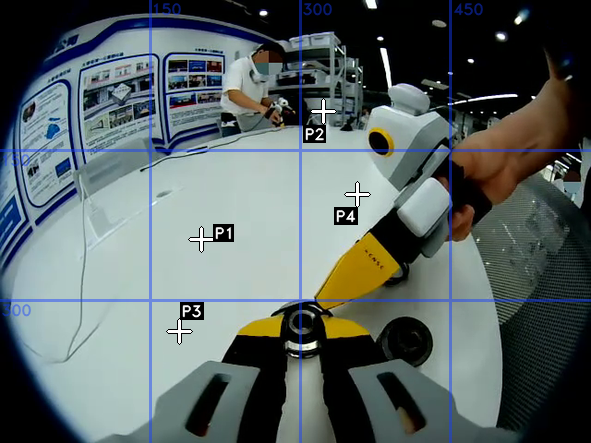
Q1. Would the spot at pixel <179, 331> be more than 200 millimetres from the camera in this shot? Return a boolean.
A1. False

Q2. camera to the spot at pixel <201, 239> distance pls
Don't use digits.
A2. Two hundred twenty-nine millimetres.

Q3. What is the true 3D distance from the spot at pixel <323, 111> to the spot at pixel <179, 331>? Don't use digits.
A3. Two thousand six hundred fifty-one millimetres.

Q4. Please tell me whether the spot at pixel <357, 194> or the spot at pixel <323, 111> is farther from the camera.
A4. The spot at pixel <323, 111>.

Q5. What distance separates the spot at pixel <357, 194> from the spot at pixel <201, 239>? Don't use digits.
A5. Two hundred sixty millimetres.

